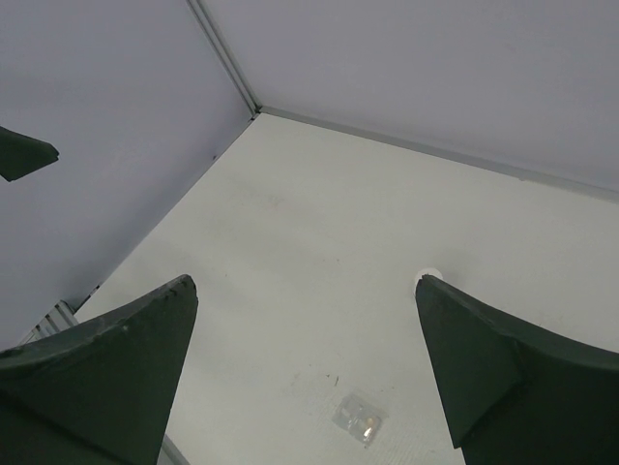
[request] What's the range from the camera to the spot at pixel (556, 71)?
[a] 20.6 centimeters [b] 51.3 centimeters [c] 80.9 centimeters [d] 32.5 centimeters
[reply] [b] 51.3 centimeters
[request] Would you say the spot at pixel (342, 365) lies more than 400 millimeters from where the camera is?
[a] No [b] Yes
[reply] [b] Yes
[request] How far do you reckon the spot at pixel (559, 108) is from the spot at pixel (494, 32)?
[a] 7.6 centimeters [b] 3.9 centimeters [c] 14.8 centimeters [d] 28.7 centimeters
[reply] [c] 14.8 centimeters
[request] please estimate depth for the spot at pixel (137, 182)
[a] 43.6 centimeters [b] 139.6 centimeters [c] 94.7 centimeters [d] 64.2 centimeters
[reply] [c] 94.7 centimeters
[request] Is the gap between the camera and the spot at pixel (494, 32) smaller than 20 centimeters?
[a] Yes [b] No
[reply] [b] No
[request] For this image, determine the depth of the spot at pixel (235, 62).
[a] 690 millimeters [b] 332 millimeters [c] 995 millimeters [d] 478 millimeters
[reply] [c] 995 millimeters
